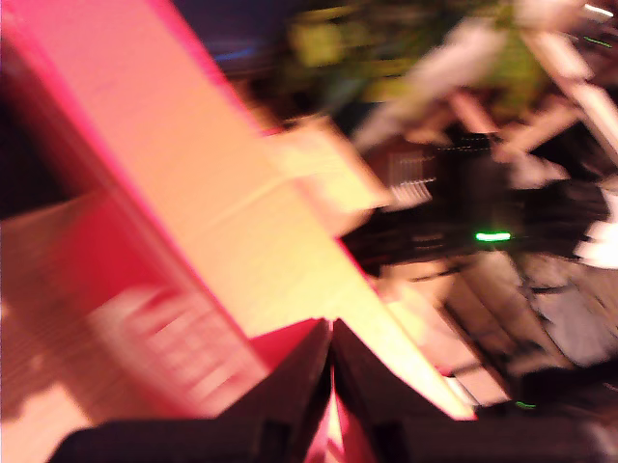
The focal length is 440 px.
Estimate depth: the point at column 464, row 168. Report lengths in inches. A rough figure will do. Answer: Roughly 14 inches.
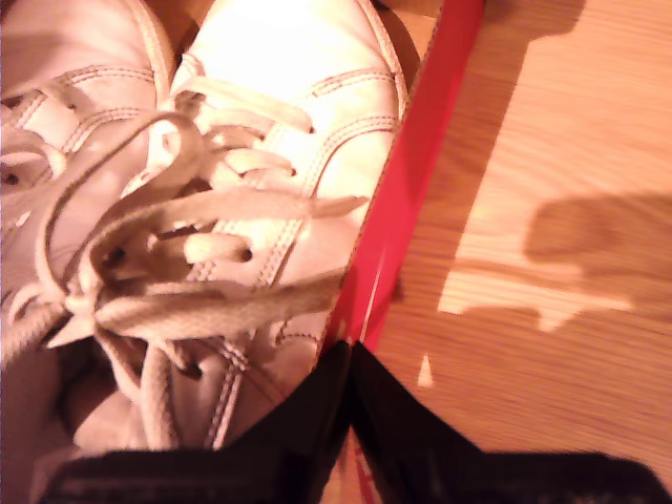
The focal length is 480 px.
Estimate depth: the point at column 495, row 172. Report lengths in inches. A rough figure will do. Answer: Roughly 8 inches.
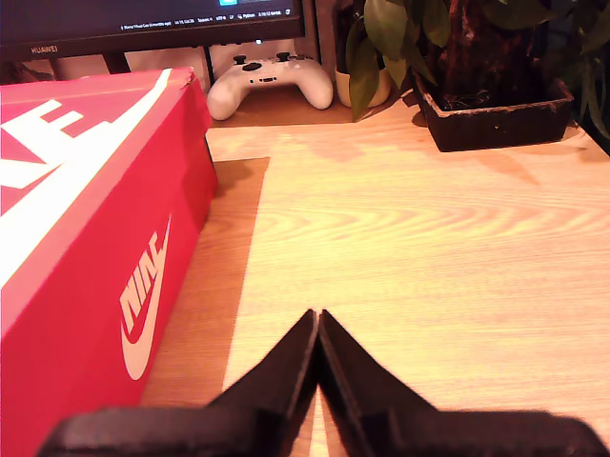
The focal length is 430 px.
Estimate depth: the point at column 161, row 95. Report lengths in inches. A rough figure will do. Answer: Roughly 13 inches.
